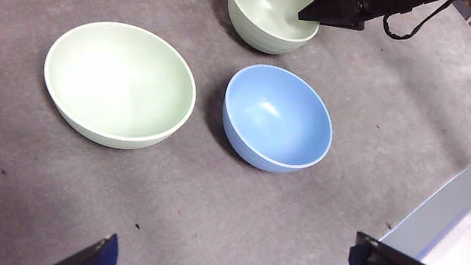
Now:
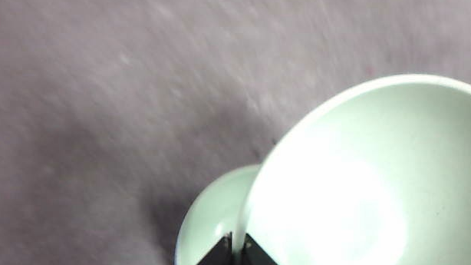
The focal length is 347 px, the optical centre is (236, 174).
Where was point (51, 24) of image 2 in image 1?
out of view
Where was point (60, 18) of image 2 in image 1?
out of view
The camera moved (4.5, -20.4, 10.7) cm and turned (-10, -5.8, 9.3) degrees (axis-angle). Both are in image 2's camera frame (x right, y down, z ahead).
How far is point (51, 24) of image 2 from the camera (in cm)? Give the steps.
Match in image 1: out of view, so can't triangulate
Depth by eye: about 33.9 cm
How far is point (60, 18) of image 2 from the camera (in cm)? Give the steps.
Match in image 1: out of view, so can't triangulate
Depth by eye: about 34.3 cm
